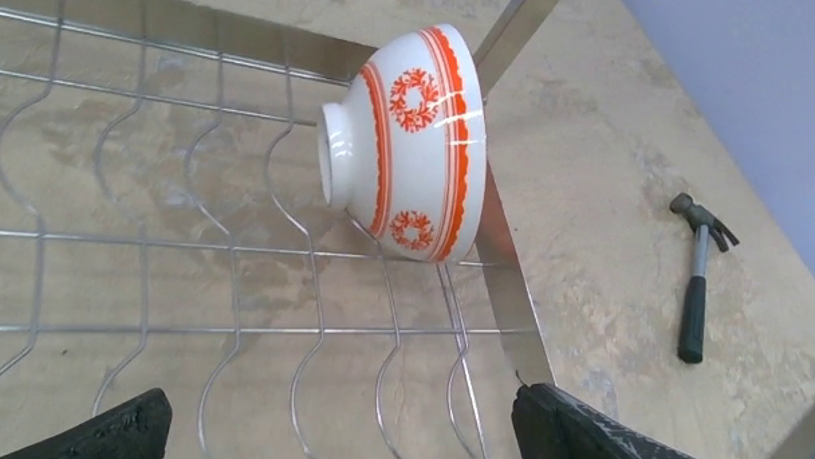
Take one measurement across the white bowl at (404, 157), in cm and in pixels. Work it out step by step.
Physical size ≈ 9.5 cm
Edge pixels: (397, 40), (407, 257)
Size in pixels = √((407 - 397)² + (257 - 40)²) = 217 px
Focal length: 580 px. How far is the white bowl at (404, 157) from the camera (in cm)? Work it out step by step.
Depth = focal length · physical size / size in pixels = 580 · 9.5 / 217 = 25.4 cm
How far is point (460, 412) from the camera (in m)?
0.329
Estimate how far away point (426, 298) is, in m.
0.355
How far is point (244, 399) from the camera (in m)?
0.281
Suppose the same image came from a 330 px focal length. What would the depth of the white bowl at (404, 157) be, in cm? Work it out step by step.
Depth = focal length · physical size / size in pixels = 330 · 9.5 / 217 = 14.4 cm
